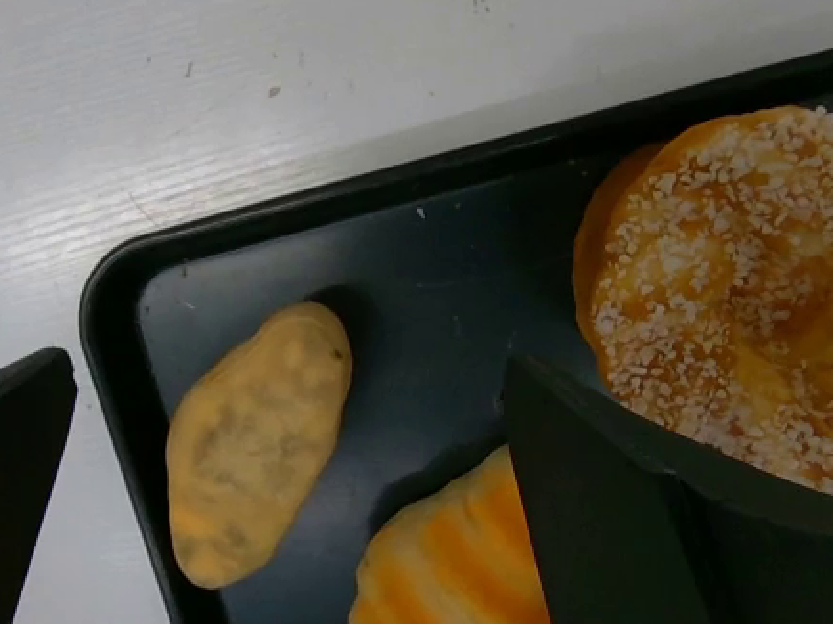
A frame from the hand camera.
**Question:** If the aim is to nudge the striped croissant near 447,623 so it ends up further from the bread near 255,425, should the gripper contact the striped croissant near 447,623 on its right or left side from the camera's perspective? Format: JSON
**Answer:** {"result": "left"}

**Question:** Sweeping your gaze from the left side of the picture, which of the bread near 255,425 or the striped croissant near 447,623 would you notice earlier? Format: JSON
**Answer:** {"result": "the bread"}

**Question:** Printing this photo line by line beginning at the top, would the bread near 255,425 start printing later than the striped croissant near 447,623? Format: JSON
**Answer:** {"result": "no"}

